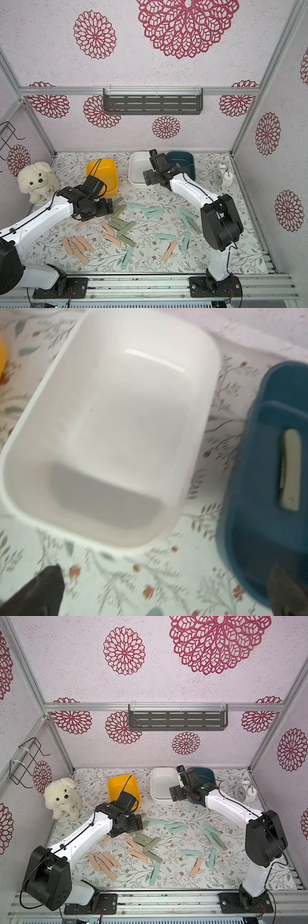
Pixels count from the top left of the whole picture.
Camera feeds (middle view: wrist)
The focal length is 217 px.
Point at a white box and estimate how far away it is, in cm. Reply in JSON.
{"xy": [127, 417], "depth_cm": 28.0}
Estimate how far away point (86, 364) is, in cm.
27.2
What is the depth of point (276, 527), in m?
0.26
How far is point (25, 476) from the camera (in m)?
0.21
